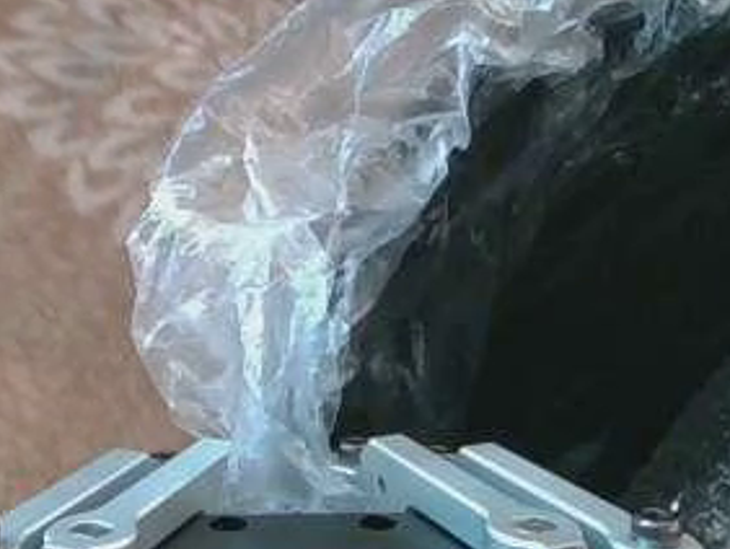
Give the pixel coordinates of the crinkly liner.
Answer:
(428,115)

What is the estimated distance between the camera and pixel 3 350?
21.99 inches

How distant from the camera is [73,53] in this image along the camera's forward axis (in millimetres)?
733

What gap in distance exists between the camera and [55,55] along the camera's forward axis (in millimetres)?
724

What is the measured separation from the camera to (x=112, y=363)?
1.899ft

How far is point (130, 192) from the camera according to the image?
66.0cm

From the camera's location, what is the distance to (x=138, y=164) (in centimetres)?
68.1
